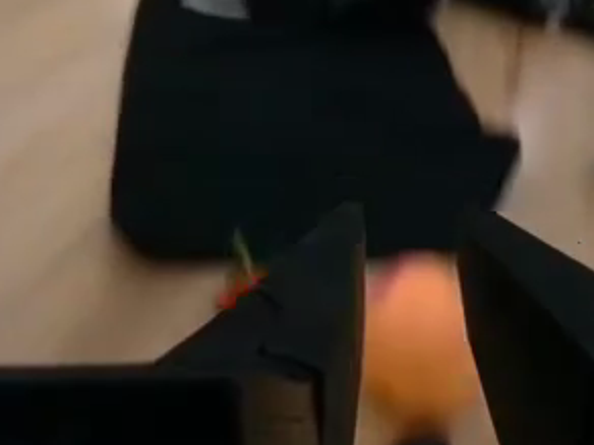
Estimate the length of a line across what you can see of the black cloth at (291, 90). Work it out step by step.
Real size ≈ 22.5 cm
Edge pixels: (123, 90), (460, 90)
Size in pixels = 460 - 123 = 337 px
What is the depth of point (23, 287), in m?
0.257
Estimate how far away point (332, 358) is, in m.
0.065
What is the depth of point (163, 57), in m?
0.419
